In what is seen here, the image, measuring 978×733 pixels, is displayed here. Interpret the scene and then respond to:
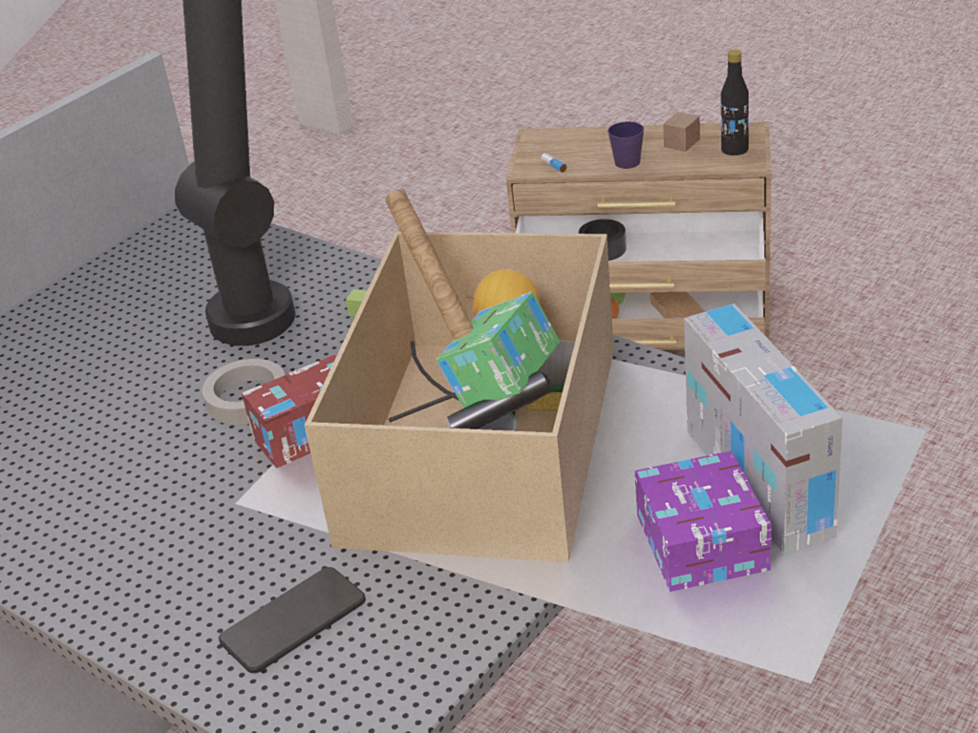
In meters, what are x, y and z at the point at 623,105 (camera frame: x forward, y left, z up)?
(4.420, -0.409, 0.796)

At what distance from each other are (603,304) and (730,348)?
0.224 m

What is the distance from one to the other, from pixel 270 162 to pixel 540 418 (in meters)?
2.812

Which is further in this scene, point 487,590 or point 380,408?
point 380,408

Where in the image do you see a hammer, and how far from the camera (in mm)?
(455, 316), 1559 mm

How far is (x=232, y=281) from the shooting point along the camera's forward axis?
6.144 ft

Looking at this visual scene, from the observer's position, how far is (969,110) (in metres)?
4.172

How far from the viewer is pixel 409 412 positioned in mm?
1609

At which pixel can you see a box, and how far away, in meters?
(703, 520), 1.453 meters

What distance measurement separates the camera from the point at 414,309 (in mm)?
1830

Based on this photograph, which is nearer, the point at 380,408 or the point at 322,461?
the point at 322,461

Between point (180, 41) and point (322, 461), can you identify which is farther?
point (180, 41)

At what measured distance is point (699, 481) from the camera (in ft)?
4.925

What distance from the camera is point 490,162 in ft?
13.805

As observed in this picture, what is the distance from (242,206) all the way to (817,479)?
791mm

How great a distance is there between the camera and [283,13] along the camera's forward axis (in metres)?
4.308

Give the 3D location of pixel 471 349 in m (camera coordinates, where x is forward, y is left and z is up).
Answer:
(1.500, 0.018, 0.017)

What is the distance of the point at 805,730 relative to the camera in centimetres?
245.0

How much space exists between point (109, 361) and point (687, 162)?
5.402ft
